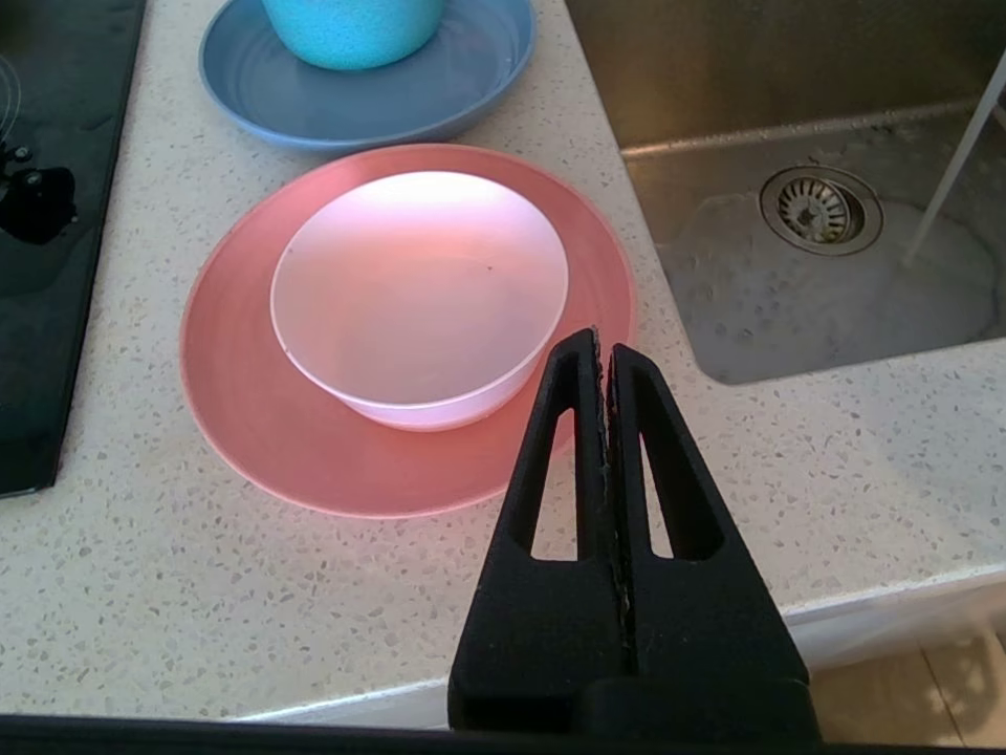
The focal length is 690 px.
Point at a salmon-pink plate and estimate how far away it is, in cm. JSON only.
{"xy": [353, 468], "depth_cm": 28.4}
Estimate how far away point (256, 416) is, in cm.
29.2
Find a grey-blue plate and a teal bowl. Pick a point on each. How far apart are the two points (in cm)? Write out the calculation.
Grey-blue plate: pixel (414, 101), depth ≈ 40.6 cm
Teal bowl: pixel (348, 35), depth ≈ 39.1 cm
Difference in the image plane ≈ 4.8 cm
Depth difference = 40.6 - 39.1 = 1.5 cm
Total distance = sqrt(difference in the image plane^2 + depth difference^2) = sqrt(4.8^2 + 1.5^2) = 5.0 cm
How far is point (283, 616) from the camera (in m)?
0.277
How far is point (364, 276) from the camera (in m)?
0.319
